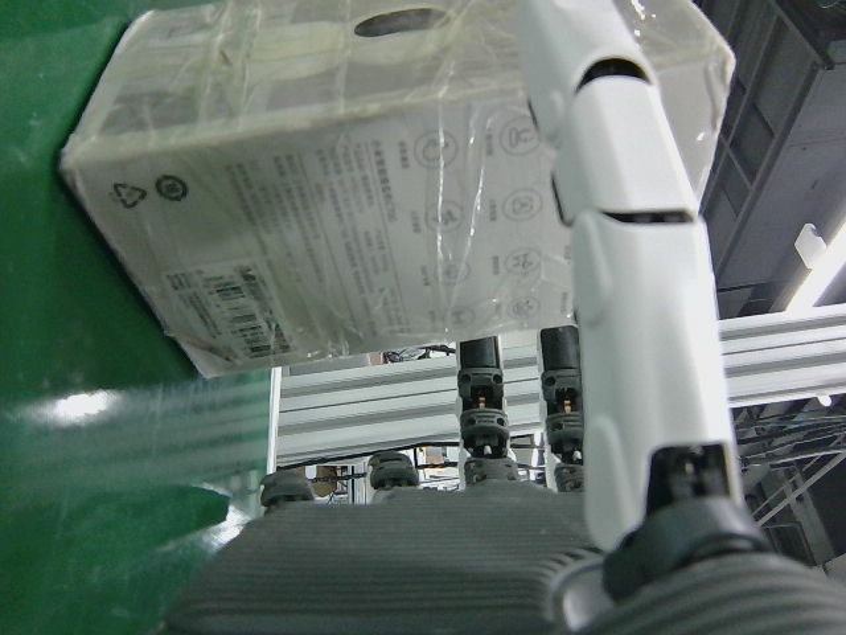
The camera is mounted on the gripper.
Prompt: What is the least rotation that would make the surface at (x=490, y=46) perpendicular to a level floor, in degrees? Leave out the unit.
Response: 6

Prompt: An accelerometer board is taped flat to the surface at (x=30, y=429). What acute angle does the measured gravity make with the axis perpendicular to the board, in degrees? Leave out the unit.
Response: 0

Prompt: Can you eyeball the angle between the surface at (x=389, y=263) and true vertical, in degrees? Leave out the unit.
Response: 1

